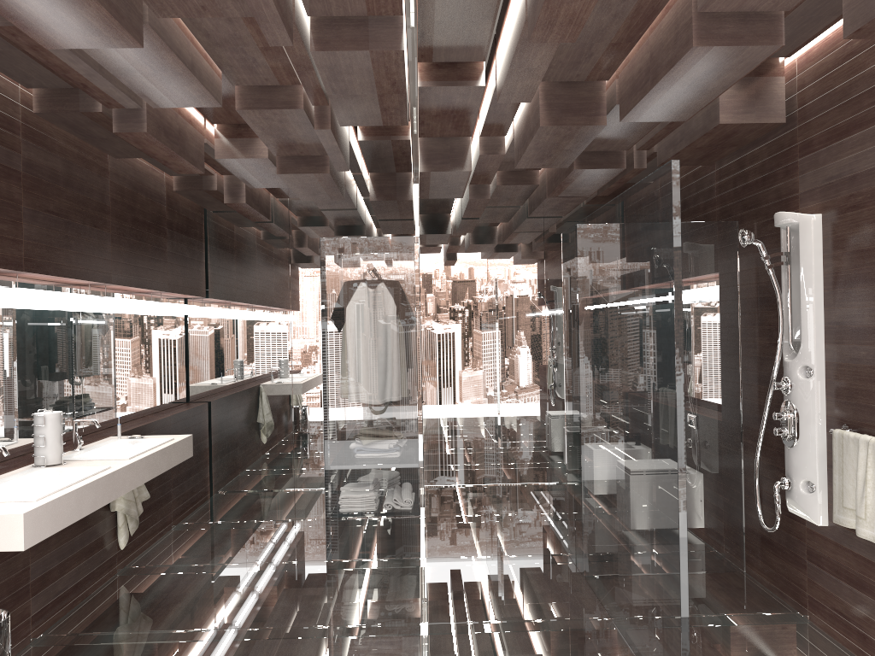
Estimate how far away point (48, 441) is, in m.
3.54
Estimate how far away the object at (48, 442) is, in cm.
360.4
